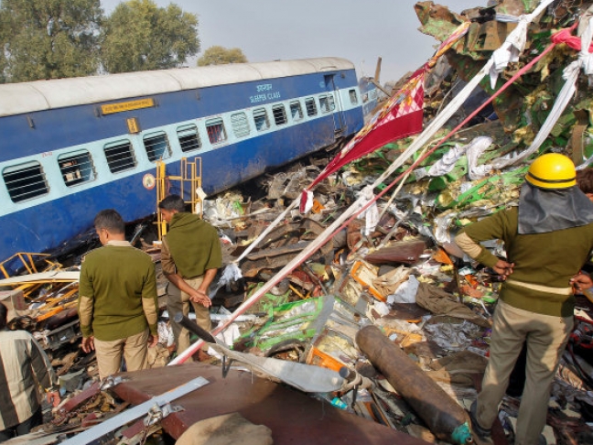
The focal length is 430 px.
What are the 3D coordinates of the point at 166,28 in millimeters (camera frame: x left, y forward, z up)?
(11357, 37198, 16845)

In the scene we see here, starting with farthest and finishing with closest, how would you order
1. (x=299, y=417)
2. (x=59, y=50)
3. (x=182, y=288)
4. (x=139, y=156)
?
(x=59, y=50), (x=139, y=156), (x=182, y=288), (x=299, y=417)

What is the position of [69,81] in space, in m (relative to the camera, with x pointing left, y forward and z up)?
(4.24, 7.92, 2.62)

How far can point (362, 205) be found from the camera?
434 centimetres

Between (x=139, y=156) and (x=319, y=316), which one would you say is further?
(x=139, y=156)

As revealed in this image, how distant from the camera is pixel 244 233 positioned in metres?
8.43

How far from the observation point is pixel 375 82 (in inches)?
554

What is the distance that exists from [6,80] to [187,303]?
109 feet

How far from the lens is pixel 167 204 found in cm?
395

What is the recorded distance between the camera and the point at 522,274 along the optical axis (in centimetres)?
277

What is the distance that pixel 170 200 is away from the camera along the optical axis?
13.0 feet

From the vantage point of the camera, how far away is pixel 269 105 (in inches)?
474

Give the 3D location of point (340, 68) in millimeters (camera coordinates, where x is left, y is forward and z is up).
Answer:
(-1617, 15787, 5635)

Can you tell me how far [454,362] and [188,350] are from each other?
2.34 metres

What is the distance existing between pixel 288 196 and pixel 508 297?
7.97m

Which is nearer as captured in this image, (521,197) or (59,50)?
(521,197)

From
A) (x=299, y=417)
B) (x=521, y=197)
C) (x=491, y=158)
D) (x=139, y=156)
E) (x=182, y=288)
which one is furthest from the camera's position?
(x=139, y=156)

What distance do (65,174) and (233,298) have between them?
415 cm

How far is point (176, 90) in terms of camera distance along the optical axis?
944 cm

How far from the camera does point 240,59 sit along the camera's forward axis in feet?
147

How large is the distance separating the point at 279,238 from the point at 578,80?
4.61m

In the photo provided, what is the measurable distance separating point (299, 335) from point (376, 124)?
10.0 ft
